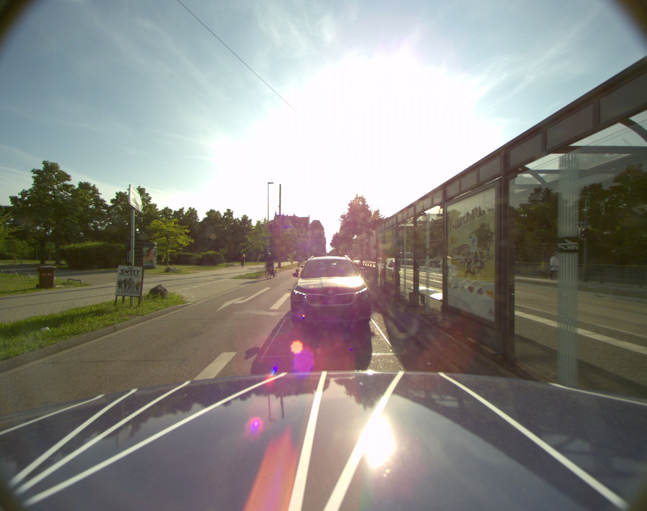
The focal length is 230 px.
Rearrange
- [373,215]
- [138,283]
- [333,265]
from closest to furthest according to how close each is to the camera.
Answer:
[333,265] → [138,283] → [373,215]

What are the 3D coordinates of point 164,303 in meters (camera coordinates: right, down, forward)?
(-5.38, 1.53, 7.64)

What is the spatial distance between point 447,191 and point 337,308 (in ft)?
9.18

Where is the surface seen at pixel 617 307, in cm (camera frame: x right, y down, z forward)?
(1006, 170, 781)

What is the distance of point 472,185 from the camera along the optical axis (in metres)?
3.19

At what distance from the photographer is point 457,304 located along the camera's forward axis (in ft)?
11.7

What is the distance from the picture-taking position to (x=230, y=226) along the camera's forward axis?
56.6 meters

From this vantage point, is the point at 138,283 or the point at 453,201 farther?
the point at 138,283

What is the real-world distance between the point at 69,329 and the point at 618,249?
3383 cm

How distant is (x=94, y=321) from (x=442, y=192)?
8327 millimetres

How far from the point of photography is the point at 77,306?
7.14m

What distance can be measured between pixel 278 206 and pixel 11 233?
2225 cm

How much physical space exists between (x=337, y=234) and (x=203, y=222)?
32.7 m

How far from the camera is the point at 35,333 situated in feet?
15.3

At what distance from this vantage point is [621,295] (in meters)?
8.56

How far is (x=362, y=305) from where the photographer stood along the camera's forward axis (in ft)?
14.8

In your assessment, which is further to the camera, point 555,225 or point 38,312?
point 555,225

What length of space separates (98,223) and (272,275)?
40768 mm

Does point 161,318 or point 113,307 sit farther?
point 113,307

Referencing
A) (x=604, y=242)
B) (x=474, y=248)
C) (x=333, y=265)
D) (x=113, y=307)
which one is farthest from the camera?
(x=604, y=242)

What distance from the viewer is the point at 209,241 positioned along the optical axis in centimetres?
5707

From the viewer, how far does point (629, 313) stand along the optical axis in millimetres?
6943

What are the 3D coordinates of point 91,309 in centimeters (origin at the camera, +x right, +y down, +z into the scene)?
(-688, 150, 671)
